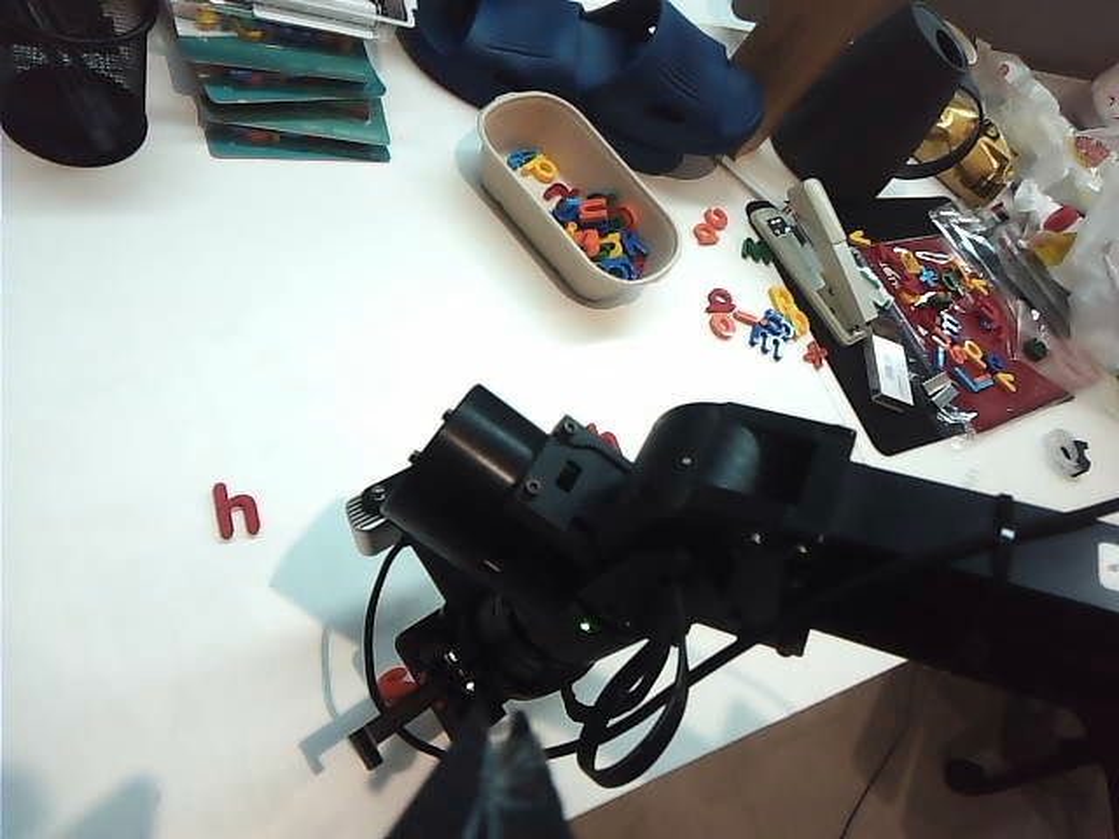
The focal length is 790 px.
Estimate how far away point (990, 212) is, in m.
1.002
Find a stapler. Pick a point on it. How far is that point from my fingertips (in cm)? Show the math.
Where the fingertips would meet: at (496, 739), depth ≈ 9.5 cm
Stapler: at (810, 245), depth ≈ 75.5 cm
Forward = object depth − fingertip depth = 75.5 − 9.5 = 66.0 cm
Right of the fingertips ≈ 23.3 cm
Down from the fingertips ≈ -20.5 cm
Total distance = √(forward² + right² + down²) = √(66.0² + 23.3² + (-20.5)²) = 72.9 cm
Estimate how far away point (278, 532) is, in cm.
45.2
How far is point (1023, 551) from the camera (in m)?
0.218
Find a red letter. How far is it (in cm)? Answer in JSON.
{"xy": [222, 506], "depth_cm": 44.2}
